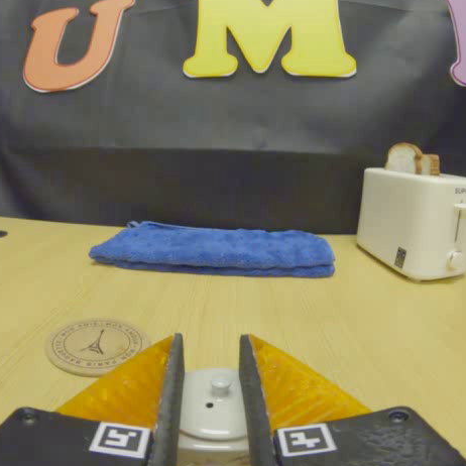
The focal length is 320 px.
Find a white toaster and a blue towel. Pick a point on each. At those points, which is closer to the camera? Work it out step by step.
White toaster: at (420, 208), depth ~ 38.6 cm
Blue towel: at (155, 246), depth ~ 48.5 cm
Depths: 38.6 < 48.5
Closer: white toaster
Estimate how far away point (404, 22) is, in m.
0.509
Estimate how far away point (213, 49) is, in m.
0.627
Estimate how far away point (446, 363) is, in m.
0.201
